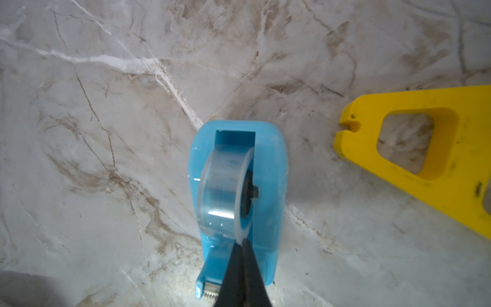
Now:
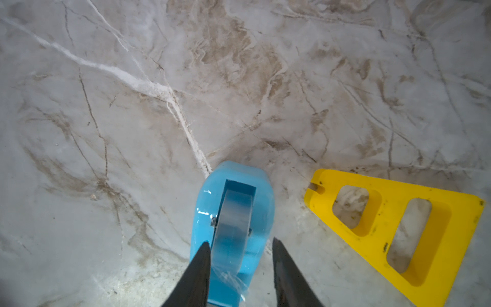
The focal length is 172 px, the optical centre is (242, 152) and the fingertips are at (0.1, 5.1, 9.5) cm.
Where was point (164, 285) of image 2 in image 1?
[186, 273]
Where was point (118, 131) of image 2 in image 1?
[116, 119]
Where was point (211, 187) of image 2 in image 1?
[199, 143]
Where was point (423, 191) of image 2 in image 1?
out of view
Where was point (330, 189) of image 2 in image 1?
[368, 122]
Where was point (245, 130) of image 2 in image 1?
[244, 80]
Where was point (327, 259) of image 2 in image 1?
[381, 222]
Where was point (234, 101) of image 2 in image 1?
[225, 50]
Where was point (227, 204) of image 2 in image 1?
[215, 156]
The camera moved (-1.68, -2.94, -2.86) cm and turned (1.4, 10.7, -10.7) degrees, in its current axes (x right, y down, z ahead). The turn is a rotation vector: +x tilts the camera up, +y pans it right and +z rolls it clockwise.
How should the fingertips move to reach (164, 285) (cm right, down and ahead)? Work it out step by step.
In image 1: (186, 273)
Lens distortion: small
Without the rotation = (186, 273) rotated by (-1.4, -10.7, 10.7) degrees = (121, 275)
Shift in x = 121 - 164 = -43 px
Pixels from centre = 121 - 242 = -121 px
Depth = (focal length * move right - pixels from centre * move ahead) / shift = (172 * (-1.68) - (-121) * (-2.86)) / (-43) = (-288.96 - 346.06) / (-43) = -635.02 / (-43) = 14.8 cm
Right of the camera ≈ -6.7 cm
Down from the camera ≈ 10.7 cm
From the fingertips = (right, down, depth) - fingertips = (-6.7, 10.7, 14.8) - (0.1, 5.1, 9.5) = (-6.8, 5.6, 5.3) cm
Between the fingers? no
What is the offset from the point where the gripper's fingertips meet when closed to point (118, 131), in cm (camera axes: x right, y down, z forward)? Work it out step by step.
In image 1: (116, 119)
Lens distortion: small
Without the rotation = (116, 119) rotated by (-1.4, -10.7, 10.7) degrees = (70, 88)
Shift in x = 70 - 118 = -48 px
Pixels from centre = 70 - 242 = -172 px
Depth = (focal length * move right - pixels from centre * move ahead) / shift = (172 * (-1.68) - (-172) * (-2.86)) / (-48) = (-288.96 - 491.92) / (-48) = -780.88 / (-48) = 16.3 cm
Right of the camera = (x - centre x) * depth / focal length = (118 - 242) * 16.3 / 172 = -11.8 cm
Down from the camera = (y - centre y) * depth / focal length = (131 - 152) * 16.3 / 172 = -2.0 cm
From the fingertips = (right, down, depth) - fingertips = (-11.8, -2.0, 16.3) - (0.1, 5.1, 9.5) = (-11.9, -7.1, 6.8) cm
Between the fingers? no
